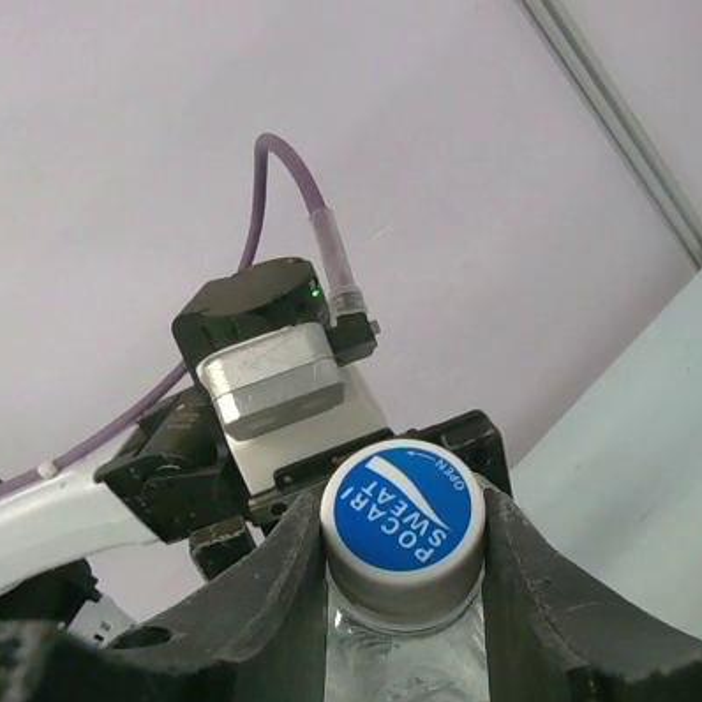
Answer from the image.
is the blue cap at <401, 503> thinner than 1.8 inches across Yes
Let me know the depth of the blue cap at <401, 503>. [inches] 5.0
